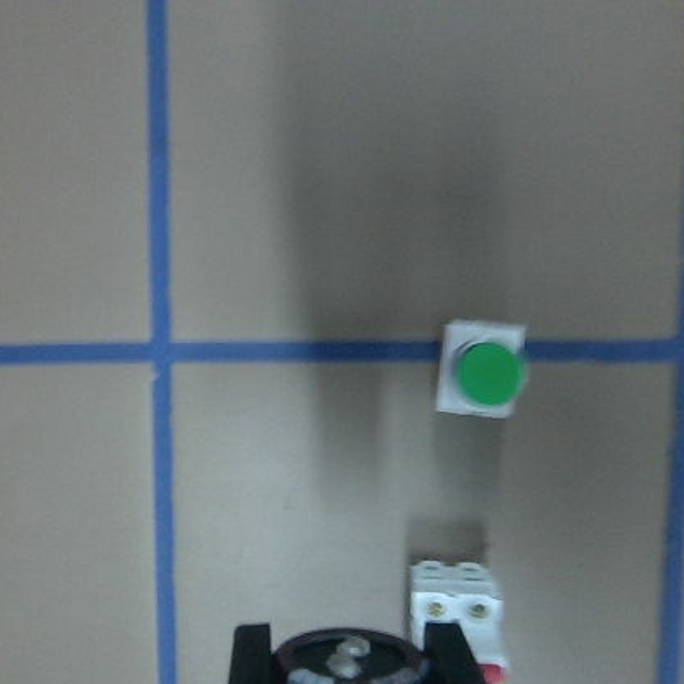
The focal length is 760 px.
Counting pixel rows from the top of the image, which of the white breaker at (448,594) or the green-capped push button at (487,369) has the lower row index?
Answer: the green-capped push button
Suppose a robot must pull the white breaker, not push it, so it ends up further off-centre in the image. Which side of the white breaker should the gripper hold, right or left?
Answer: right
